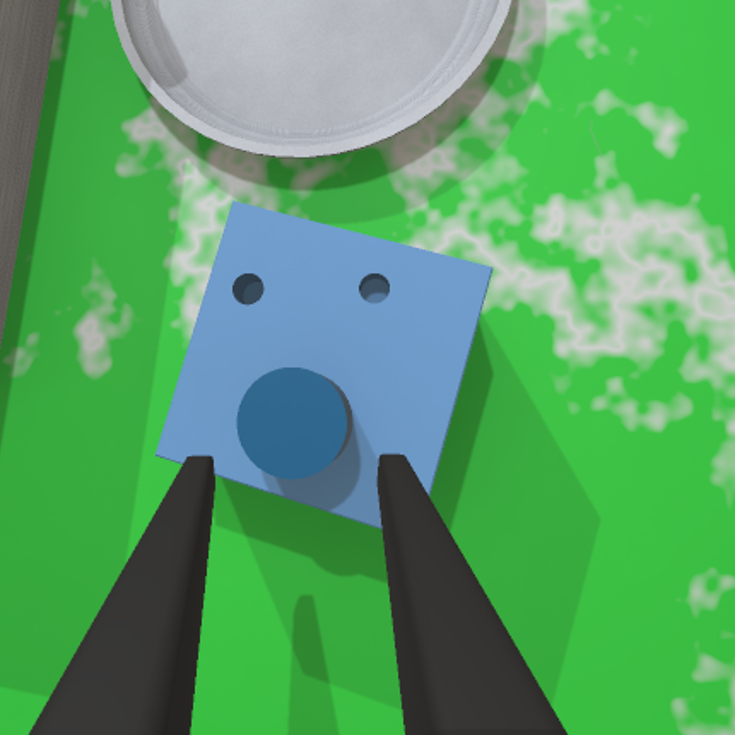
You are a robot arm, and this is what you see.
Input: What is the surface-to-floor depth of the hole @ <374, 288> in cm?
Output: 0.8 centimeters.
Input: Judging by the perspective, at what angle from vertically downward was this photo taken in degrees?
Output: 4°.
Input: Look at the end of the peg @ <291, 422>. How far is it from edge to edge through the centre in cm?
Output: 2.7 centimeters.
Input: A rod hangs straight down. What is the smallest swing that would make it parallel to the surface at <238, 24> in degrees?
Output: 90°.
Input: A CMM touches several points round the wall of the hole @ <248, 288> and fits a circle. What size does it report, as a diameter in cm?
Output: 0.9 centimeters.
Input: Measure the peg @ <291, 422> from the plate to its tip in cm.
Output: 2.1 centimeters.
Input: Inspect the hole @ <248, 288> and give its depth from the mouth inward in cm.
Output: 1.3 centimeters.
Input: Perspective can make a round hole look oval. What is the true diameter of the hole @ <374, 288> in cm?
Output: 0.8 centimeters.
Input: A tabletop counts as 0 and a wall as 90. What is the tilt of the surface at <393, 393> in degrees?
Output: 0°.
